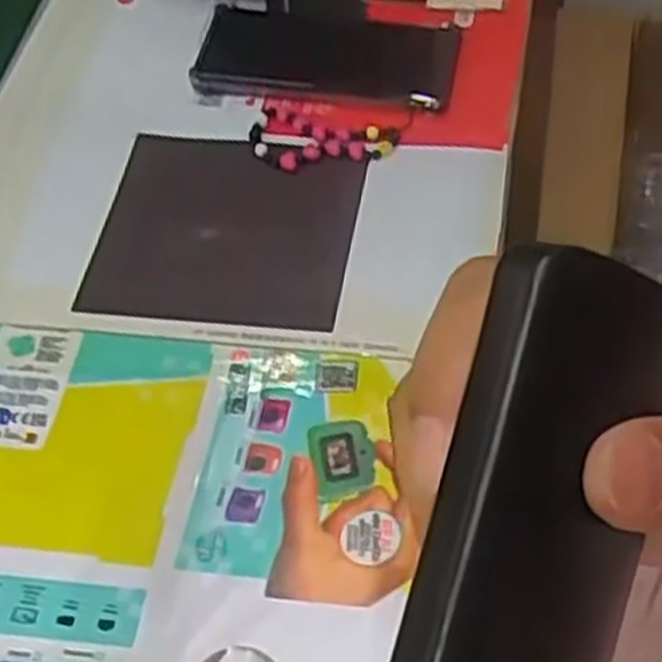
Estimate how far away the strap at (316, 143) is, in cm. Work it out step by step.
Edge pixels: (249, 134), (399, 146)
True span ~ 9.3 cm
Span in the image = sqrt((399 - 249)**2 + (146 - 134)**2) = 150 px
Focal length ~ 940 px
Distance from the camera = focal length * true span / span in the image = 940 * 9.3 / 150 = 58.3 cm
